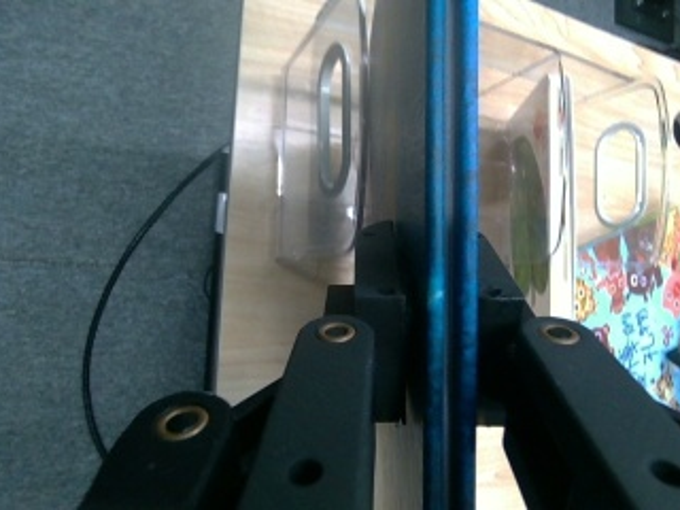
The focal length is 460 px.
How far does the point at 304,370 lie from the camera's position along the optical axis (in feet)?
0.221

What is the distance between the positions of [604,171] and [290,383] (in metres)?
0.370

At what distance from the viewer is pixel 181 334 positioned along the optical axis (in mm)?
946

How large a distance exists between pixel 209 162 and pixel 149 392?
1.547 ft

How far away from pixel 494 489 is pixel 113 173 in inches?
33.19

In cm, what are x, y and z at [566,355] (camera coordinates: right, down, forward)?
(3.5, 1.5, 6.8)

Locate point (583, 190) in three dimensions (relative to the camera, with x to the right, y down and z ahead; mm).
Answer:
(201, -53, 366)

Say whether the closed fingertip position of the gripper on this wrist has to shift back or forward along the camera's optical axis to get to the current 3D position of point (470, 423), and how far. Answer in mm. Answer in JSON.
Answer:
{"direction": "back", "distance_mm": 37}

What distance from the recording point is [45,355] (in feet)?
2.828

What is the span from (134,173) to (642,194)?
34.30 inches

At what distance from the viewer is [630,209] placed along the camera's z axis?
33.8cm

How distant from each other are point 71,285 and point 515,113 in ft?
2.720

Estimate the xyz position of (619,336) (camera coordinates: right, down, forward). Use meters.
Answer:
(0.297, 0.087, 0.468)

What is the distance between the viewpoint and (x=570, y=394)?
60mm

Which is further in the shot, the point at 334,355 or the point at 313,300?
the point at 313,300

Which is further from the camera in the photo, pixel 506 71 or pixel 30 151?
pixel 30 151

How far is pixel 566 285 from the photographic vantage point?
0.300 meters

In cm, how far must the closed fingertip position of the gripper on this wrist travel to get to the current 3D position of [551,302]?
22.7

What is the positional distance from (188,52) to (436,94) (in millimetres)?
1030

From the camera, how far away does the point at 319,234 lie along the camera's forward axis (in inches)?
14.18

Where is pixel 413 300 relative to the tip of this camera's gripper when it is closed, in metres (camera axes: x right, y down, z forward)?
(-0.004, 0.007, -0.025)

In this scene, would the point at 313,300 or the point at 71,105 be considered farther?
the point at 71,105

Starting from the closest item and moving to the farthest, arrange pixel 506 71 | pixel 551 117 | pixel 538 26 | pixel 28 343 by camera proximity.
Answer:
1. pixel 551 117
2. pixel 506 71
3. pixel 538 26
4. pixel 28 343

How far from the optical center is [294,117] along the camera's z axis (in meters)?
0.356

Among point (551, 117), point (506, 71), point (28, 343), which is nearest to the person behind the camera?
point (551, 117)

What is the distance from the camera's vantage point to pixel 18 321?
33.43 inches

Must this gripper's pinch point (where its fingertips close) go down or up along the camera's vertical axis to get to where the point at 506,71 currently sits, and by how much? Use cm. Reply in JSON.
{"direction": "up", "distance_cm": 13.6}
